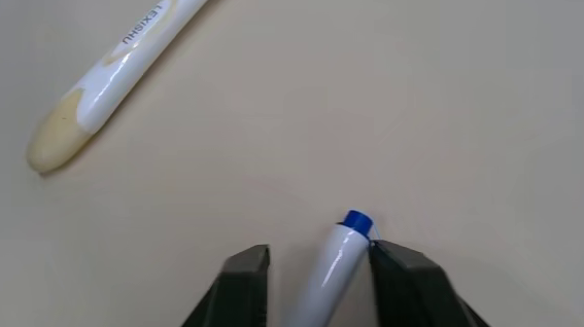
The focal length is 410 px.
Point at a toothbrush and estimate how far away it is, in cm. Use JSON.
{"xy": [89, 104], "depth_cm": 14.8}
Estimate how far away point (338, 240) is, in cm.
10.0
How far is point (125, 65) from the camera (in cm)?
15.0
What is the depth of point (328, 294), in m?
0.096
